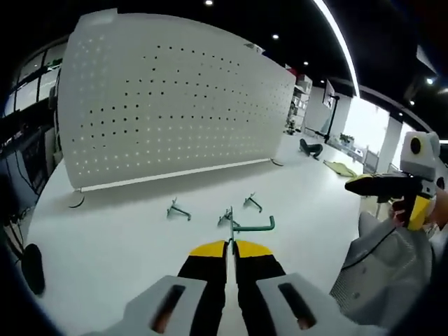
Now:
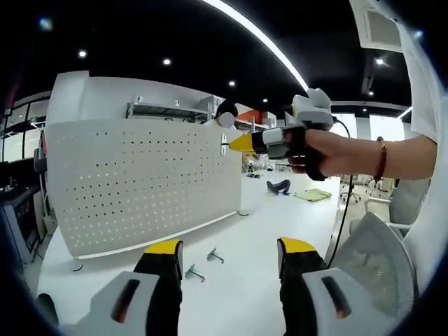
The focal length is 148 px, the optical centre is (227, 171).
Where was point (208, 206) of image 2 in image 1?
[245, 144]
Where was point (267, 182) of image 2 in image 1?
[301, 140]
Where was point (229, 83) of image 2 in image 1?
[273, 36]
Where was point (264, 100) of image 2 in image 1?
[305, 63]
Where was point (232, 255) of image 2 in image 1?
[268, 206]
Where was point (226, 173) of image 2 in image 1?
[272, 114]
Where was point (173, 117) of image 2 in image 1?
hidden
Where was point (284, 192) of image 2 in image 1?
[314, 156]
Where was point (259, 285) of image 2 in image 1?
[295, 249]
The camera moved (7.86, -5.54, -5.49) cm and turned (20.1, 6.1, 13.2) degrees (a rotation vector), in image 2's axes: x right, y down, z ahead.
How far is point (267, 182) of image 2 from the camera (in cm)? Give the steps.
Match in image 1: (301, 140)
Lens distortion: too large to triangulate
Depth ≈ 95.8 cm
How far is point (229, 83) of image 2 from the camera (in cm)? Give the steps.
Match in image 1: (273, 36)
Lens distortion: too large to triangulate
Depth ≈ 353.4 cm
